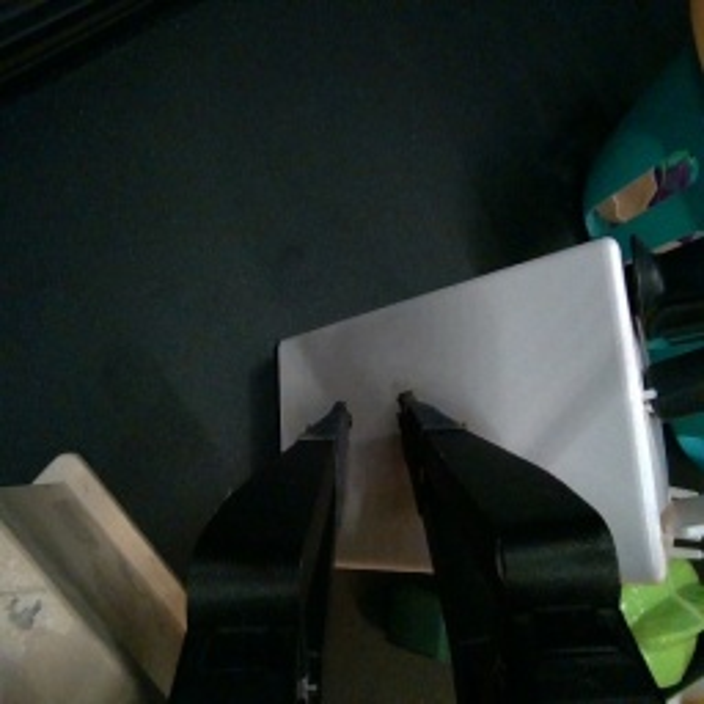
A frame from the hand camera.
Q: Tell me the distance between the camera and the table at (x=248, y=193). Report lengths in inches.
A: 7.5 in
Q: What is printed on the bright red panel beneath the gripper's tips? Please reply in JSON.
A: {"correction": "The panel beneath the gripper's tips is white or pale grey, not bright red", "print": "none visible"}
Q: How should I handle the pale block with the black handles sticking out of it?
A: Grip it by its sides and keep clear of the handles, since they may belong to knives or other sharp tools.
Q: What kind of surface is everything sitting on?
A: A dark, plain, flat surface
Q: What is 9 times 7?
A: 63
